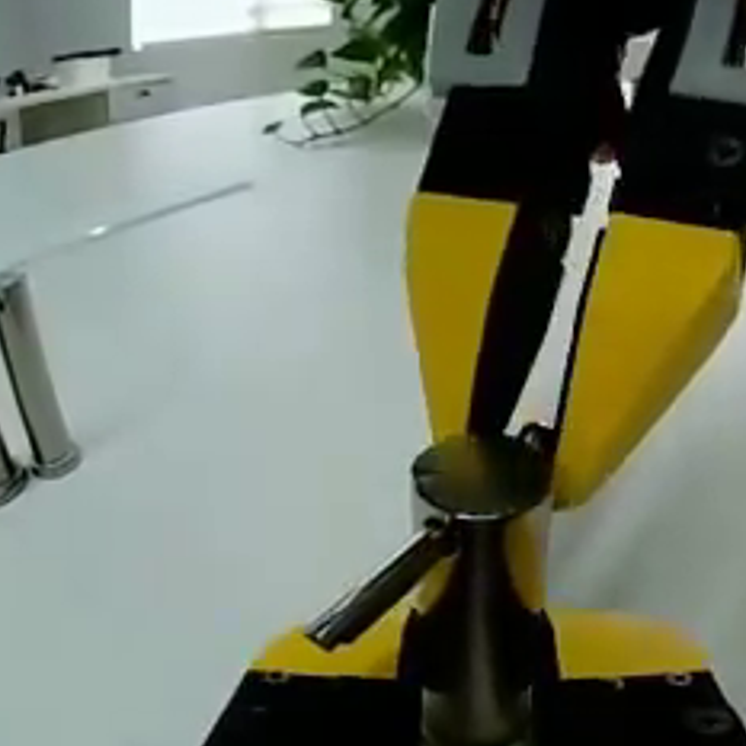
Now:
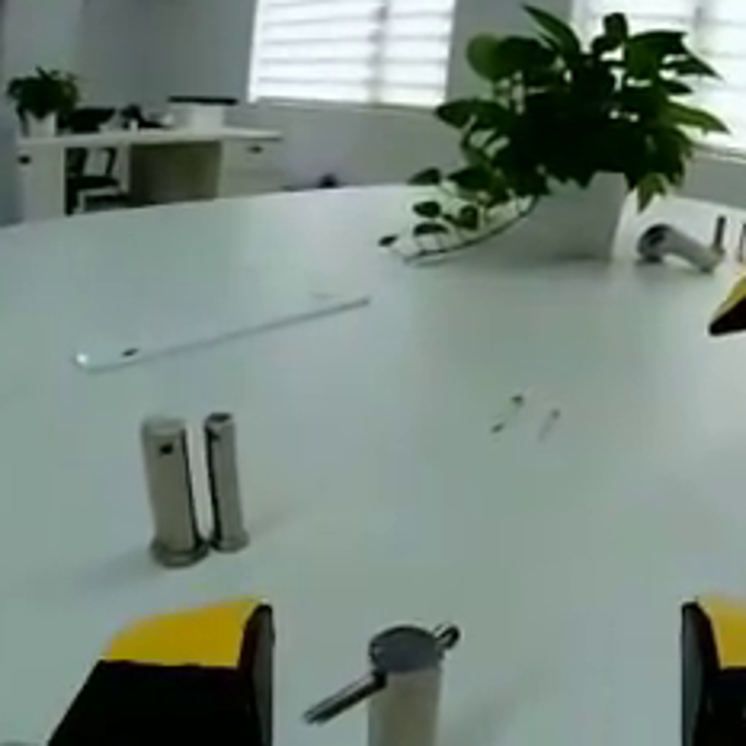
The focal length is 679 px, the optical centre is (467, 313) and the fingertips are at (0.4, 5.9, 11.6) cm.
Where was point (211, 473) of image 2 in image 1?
[11, 371]
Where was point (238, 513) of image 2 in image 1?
[57, 421]
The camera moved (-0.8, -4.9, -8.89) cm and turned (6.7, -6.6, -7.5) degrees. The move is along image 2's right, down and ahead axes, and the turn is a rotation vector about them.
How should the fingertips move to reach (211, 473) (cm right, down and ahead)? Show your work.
Same point in image 1: (11, 371)
Lens distortion: too large to triangulate
Depth by eye ≈ 26.7 cm
Right of the camera ≈ -10.9 cm
Down from the camera ≈ 6.8 cm
From the fingertips = (right, down, depth) − fingertips = (-10.9, 6.8, 26.7) − (0.4, 5.9, 11.6) = (-11.3, 0.9, 15.1) cm
If I closed now, would that point be between the fingertips? no
